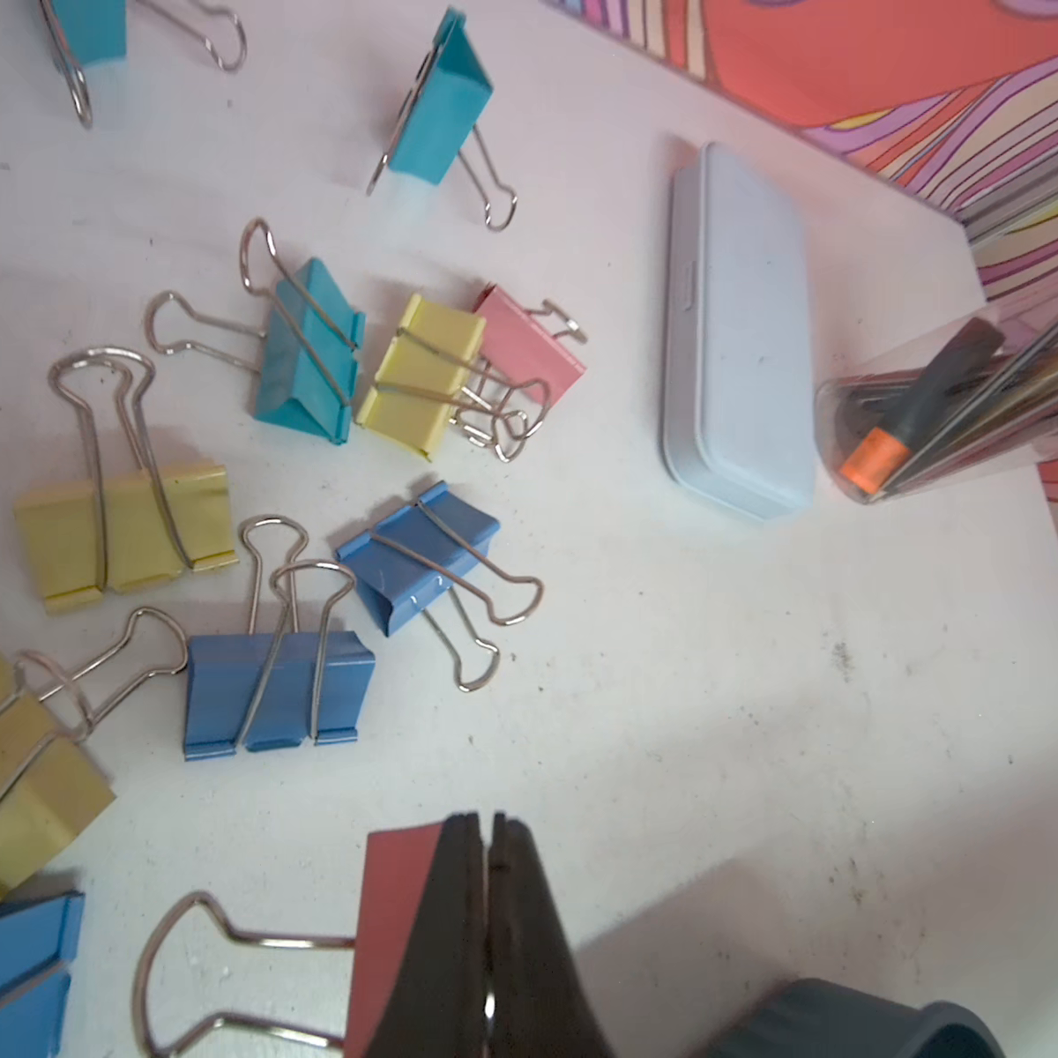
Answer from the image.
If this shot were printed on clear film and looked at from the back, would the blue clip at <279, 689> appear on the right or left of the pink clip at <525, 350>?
Right
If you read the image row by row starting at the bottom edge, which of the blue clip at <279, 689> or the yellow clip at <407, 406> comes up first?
The blue clip
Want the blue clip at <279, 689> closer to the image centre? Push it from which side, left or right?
Left
